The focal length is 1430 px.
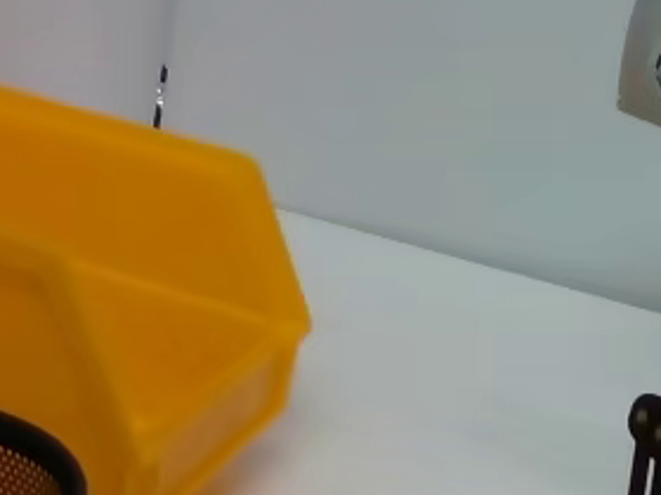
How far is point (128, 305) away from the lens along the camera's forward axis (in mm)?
583

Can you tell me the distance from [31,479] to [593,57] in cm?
53.4

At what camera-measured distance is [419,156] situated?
86.8 centimetres

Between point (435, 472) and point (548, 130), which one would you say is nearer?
point (435, 472)

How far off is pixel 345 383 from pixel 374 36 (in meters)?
0.266

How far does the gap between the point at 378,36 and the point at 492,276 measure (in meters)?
0.159

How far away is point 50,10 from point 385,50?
0.199 m

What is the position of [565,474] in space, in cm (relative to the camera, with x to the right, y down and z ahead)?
(10.1, 9.9, 61.5)

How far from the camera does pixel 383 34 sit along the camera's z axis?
0.853m

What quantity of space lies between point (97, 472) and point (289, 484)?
0.426 ft

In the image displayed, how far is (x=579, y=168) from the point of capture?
2.759 feet

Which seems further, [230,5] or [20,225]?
[230,5]

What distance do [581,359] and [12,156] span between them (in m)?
0.313

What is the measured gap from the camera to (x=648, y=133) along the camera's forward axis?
0.822 m

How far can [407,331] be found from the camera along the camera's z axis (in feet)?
2.427

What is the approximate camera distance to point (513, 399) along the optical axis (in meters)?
0.681

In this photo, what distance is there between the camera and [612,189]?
33.00 inches

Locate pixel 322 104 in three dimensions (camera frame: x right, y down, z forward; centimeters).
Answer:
(-0.5, -8.7, 87.7)

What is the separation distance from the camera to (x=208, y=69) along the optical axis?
0.891 m

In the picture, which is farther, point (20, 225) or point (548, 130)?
point (548, 130)

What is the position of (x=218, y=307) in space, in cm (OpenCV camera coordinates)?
(-4.4, 2.4, 57.1)
